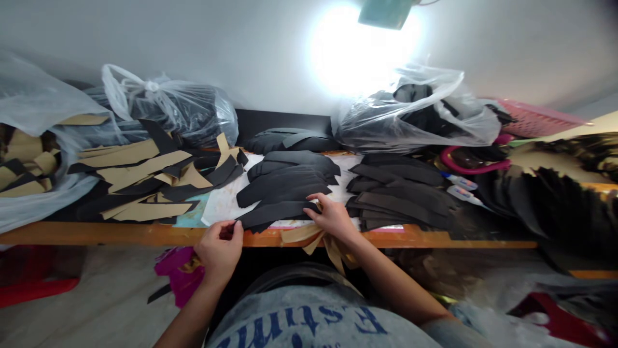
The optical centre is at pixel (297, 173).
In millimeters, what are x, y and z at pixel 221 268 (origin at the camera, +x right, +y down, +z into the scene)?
(-129, 214, 257)

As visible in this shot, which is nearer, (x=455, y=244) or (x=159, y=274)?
(x=455, y=244)

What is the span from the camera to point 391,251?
3.411ft

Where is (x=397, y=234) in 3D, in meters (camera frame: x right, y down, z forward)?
(0.245, 0.201, 0.372)

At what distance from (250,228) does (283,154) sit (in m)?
0.26

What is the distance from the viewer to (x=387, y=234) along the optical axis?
36.8 centimetres

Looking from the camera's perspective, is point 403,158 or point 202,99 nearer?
point 202,99

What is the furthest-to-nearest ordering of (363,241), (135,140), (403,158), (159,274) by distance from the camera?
(159,274) → (403,158) → (135,140) → (363,241)

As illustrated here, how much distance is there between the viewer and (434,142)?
1.104 ft

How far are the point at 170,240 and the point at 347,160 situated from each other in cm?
52.0

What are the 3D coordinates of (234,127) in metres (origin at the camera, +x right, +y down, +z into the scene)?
(-0.190, -0.182, 0.460)

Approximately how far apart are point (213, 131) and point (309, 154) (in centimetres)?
28.1

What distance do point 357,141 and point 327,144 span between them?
0.10 m

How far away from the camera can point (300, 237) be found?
33.5cm

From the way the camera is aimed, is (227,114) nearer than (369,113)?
No

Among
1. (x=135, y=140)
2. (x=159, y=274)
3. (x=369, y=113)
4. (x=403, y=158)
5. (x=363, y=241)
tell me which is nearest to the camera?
(x=363, y=241)

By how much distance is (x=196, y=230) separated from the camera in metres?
0.34

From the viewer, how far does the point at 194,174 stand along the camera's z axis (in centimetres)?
37.9

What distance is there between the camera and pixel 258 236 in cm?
33.8

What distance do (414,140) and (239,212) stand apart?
1.517 feet

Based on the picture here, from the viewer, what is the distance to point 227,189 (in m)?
0.40

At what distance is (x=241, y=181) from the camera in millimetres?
413

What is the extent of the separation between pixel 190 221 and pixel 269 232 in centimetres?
18.2
